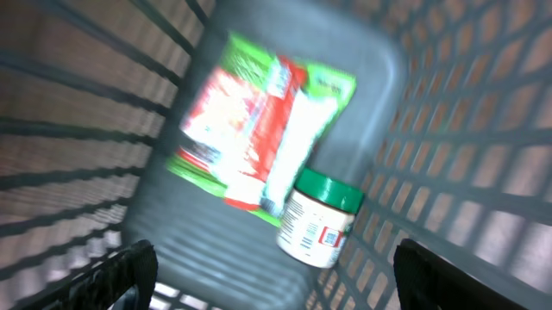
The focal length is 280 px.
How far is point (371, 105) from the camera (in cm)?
30.1
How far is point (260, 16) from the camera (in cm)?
29.6
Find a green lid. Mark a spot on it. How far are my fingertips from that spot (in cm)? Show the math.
Where the fingertips would meet: pixel (273, 254), depth: about 9.5 cm
Green lid: pixel (326, 189), depth: about 25.4 cm
Ahead = object depth - fingertip depth = 25.4 - 9.5 = 15.9 cm
Right of the fingertips: about 4.6 cm
Down from the fingertips: about -0.3 cm
Distance = sqrt(ahead^2 + right^2 + down^2) = sqrt(15.9^2 + 4.6^2 + (-0.3)^2) = 16.6 cm
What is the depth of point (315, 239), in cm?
25.5
